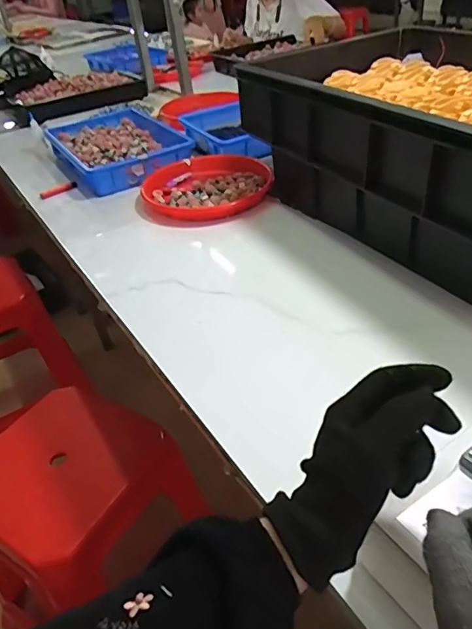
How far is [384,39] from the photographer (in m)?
0.964

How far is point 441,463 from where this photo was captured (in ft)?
1.209

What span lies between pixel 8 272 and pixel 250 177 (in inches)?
32.34

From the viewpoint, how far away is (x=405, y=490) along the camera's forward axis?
30.3cm

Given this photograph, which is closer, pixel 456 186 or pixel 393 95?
pixel 456 186

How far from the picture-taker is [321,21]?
1872mm

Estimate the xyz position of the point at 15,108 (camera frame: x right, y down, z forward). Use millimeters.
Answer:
(-777, -724, 1724)

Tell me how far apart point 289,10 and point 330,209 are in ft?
5.826

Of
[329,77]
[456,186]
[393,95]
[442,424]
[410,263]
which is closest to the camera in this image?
[442,424]

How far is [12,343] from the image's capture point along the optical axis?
5.328 ft

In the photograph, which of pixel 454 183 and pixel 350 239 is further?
pixel 350 239

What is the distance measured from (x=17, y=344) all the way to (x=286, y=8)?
6.015ft

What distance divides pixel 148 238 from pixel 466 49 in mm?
664

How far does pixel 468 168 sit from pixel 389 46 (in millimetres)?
589

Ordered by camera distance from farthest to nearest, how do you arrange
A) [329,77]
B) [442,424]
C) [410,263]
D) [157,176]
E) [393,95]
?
[157,176] > [329,77] > [393,95] > [410,263] > [442,424]

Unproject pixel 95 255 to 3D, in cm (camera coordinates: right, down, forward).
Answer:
(-24.2, -10.1, 84.6)

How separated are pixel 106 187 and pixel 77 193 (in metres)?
0.066

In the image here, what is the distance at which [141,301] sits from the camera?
2.376 feet

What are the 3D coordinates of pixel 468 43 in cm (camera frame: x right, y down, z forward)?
(41.9, -48.8, 88.3)

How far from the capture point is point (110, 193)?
3.405 feet

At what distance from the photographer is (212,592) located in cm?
25.7

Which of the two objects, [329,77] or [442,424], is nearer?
[442,424]

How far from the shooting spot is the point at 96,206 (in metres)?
1.015
